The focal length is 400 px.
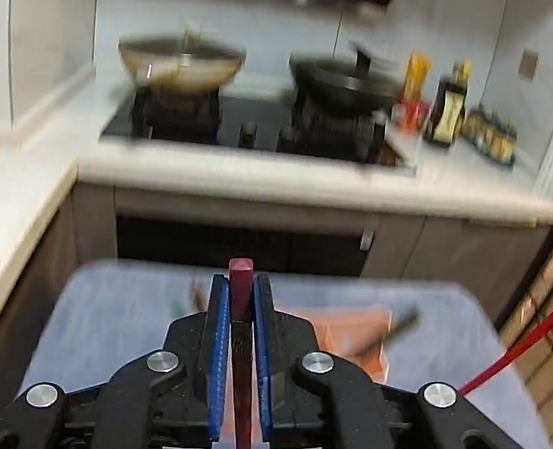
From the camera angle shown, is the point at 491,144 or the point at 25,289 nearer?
the point at 25,289

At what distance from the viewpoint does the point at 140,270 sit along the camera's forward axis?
23.27 inches

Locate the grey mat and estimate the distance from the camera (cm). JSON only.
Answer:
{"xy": [111, 318], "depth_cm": 50.0}

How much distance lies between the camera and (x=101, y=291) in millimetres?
536

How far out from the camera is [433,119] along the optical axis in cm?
112.2

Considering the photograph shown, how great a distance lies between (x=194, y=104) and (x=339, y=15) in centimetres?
58.9

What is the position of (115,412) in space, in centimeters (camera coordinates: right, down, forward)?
(-2.9, 3.6, 6.4)

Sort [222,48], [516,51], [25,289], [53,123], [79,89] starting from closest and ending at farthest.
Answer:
[25,289] → [53,123] → [222,48] → [79,89] → [516,51]

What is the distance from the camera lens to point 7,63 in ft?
1.879

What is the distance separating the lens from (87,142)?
762 millimetres

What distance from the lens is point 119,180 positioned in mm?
734

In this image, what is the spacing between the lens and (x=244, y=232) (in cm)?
86.0

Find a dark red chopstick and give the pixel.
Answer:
(241, 440)

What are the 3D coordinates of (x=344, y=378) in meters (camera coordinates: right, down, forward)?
(0.015, 0.033, 0.078)

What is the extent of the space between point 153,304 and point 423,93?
122.4 centimetres

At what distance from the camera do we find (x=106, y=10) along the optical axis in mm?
1027

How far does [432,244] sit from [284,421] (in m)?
0.979

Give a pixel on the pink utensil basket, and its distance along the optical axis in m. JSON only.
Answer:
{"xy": [352, 328], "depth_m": 0.397}

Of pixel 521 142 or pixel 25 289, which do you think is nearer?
pixel 25 289

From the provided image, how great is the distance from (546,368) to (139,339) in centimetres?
127.5
